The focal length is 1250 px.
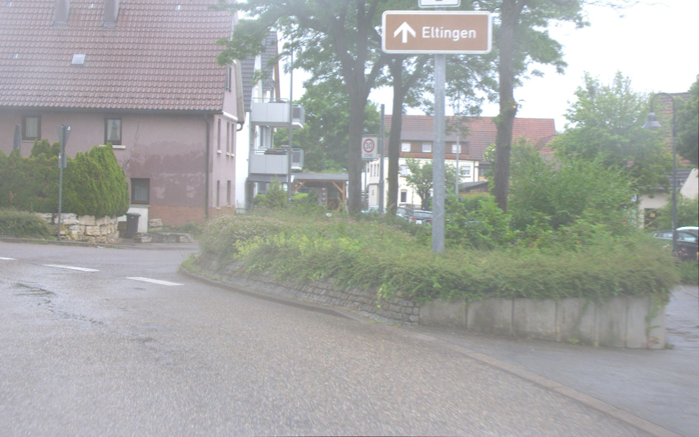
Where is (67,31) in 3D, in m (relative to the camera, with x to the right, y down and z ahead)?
(-11.77, -7.65, 52.50)

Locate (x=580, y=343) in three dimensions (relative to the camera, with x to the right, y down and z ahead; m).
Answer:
(2.54, 1.40, 13.59)

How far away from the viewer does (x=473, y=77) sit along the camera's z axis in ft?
91.8

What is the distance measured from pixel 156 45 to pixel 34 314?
38.6 m

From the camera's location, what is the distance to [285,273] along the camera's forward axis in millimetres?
16933

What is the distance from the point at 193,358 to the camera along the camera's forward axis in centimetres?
1121

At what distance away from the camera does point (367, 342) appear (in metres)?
12.2

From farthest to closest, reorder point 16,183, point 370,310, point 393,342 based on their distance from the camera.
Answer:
point 16,183 → point 370,310 → point 393,342

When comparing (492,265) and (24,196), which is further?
(24,196)

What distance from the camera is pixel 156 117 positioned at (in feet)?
164

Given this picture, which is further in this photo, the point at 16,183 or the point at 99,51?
the point at 99,51

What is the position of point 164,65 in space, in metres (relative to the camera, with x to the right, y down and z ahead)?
(-7.54, -6.09, 51.45)

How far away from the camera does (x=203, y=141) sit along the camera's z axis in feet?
164

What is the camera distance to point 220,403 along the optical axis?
29.6 feet

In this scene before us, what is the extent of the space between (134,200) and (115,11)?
1328 cm

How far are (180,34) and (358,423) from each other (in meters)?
45.5

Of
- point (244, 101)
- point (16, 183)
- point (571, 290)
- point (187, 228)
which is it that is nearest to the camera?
point (571, 290)

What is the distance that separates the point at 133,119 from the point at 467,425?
43.4 metres

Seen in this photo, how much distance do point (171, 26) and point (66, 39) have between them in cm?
443

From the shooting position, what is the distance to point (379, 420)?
8.29 meters

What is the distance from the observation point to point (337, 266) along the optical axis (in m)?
15.7

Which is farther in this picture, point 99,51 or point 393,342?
point 99,51

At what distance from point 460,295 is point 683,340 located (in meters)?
4.85
